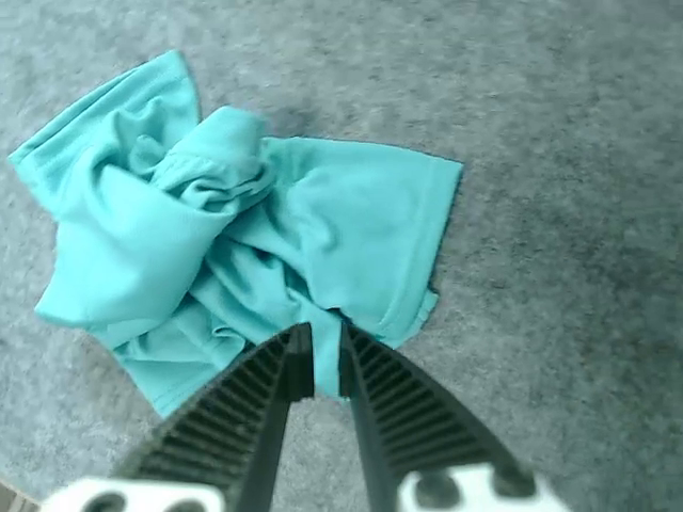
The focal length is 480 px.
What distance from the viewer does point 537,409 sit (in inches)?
10.58

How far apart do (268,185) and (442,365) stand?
0.14 metres

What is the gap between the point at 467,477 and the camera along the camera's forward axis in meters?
0.08

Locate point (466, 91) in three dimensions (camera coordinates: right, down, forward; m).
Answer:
(0.073, -0.095, 0.277)

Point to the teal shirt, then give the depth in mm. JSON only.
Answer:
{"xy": [215, 213], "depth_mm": 220}

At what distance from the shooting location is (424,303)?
0.27m

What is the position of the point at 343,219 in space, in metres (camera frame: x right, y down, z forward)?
(0.002, -0.021, 0.270)

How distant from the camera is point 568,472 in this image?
10.48 inches

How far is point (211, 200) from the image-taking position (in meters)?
0.22

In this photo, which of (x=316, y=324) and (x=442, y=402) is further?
(x=316, y=324)

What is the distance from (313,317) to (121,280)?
0.10m

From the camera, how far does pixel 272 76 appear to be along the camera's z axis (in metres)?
0.29

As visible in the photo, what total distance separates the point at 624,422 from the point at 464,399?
8.6 centimetres

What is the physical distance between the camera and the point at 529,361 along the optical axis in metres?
0.27

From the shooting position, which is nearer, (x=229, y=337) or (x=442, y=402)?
(x=442, y=402)

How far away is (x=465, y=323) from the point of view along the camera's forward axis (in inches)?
10.77

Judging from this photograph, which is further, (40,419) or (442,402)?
(40,419)

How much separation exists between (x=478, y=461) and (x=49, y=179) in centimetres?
26.6
